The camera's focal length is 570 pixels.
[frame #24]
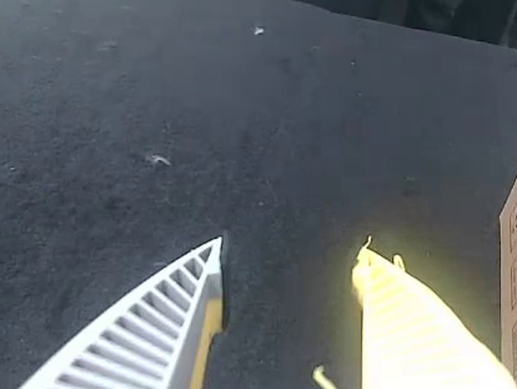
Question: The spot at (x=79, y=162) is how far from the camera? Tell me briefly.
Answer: Roughly 311 millimetres.

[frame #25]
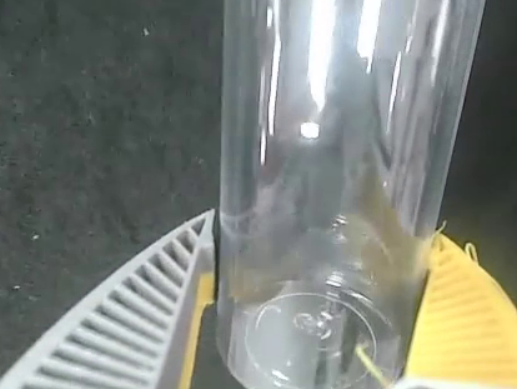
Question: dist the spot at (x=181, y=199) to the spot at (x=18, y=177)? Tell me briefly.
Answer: Estimated: 55 millimetres.

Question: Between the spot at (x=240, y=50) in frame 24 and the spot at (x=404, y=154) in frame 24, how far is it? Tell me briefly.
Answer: Roughly 144 millimetres.

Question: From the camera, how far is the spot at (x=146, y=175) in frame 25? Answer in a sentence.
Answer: The camera is 182 millimetres from the spot at (x=146, y=175) in frame 25.

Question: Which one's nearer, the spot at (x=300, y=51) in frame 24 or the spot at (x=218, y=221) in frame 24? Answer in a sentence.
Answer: That's the spot at (x=218, y=221) in frame 24.

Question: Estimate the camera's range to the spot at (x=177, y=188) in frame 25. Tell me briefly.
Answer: About 181 millimetres from the camera.

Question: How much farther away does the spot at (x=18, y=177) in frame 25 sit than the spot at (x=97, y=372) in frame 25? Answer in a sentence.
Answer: I'd say 100 millimetres.

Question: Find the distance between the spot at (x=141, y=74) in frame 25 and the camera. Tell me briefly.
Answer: 170 millimetres or so.

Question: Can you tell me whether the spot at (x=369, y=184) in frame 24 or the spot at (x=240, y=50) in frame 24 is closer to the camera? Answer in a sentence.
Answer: The spot at (x=369, y=184) in frame 24 is the nearer one.

